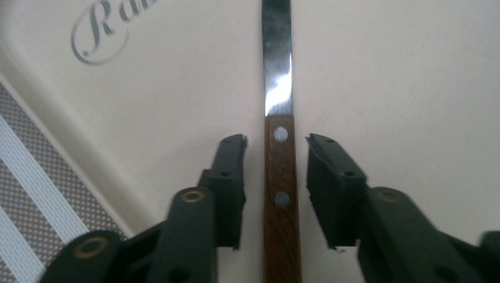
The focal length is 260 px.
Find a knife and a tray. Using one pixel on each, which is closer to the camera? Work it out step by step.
Knife: at (282, 239), depth ≈ 9.1 cm
Tray: at (135, 98), depth ≈ 12.5 cm
Comparison: 9.1 < 12.5
Closer to the camera: knife
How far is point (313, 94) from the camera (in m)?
0.128
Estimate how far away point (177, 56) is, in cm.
13.1
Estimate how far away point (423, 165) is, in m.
0.122
